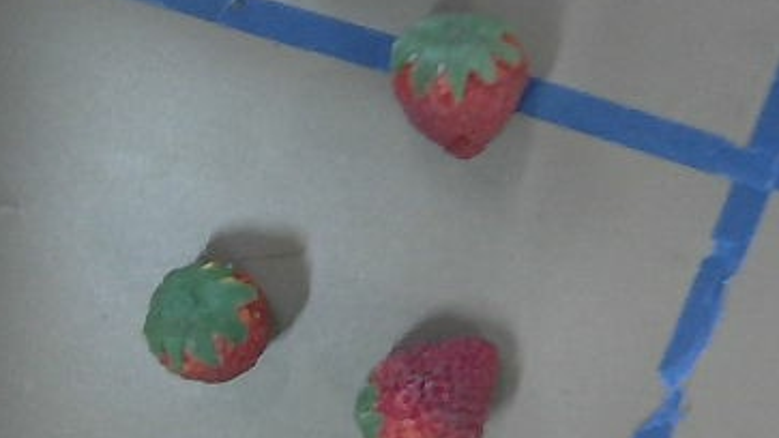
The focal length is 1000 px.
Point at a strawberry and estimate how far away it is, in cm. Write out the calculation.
Location: (458, 67)
Opposite edges: (415, 123), (503, 24)
Size in pixels = sqrt((503 - 415)^2 + (123 - 24)^2) = 132 px
Physical size: about 3.1 cm
Distance from the camera = focal length * physical size / size in pixels = 1000 * 3.1 / 132 = 23.5 cm
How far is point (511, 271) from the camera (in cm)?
26.1
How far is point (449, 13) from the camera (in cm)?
24.9
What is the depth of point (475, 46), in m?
0.23
